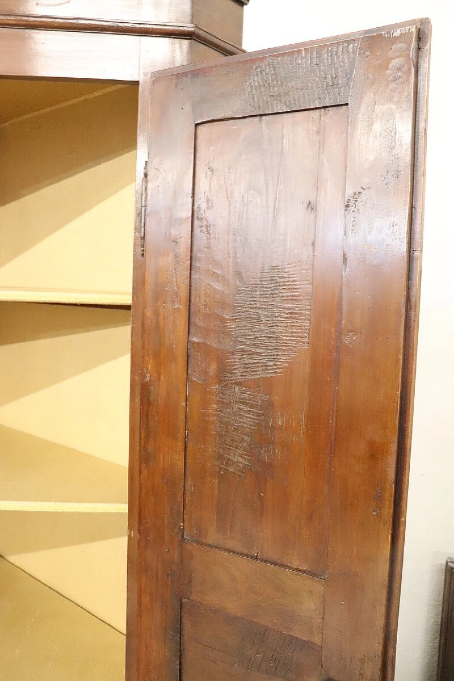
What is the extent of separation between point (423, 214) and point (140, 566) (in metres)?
0.86

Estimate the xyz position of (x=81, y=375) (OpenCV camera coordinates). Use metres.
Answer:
(-0.44, 0.10, 1.72)

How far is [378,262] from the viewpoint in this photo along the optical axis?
2.97 feet

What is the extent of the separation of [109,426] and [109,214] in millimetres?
597

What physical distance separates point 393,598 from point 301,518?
0.19 metres

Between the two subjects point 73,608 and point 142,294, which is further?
point 73,608

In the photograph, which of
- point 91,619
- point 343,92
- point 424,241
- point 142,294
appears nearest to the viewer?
point 343,92

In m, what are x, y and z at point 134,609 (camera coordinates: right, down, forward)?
(-0.19, 0.56, 1.19)

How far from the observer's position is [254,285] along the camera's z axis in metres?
1.03

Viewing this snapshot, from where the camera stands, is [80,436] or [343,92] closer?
[343,92]

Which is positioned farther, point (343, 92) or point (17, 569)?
point (17, 569)

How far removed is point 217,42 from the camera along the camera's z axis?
1.20m

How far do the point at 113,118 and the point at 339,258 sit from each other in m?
0.94

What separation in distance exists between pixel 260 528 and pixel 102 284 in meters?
0.87

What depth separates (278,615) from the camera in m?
1.04

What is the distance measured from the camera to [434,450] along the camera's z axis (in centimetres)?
144

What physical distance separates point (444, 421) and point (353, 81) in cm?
87

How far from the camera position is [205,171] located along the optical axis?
3.49 ft

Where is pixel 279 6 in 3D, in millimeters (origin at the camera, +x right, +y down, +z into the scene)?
(123, -781, 1348)

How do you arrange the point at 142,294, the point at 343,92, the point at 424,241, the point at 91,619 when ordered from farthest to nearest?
the point at 91,619, the point at 424,241, the point at 142,294, the point at 343,92

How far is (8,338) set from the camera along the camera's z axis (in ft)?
6.29

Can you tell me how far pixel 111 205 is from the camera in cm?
160

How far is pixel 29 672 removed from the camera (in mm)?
1451
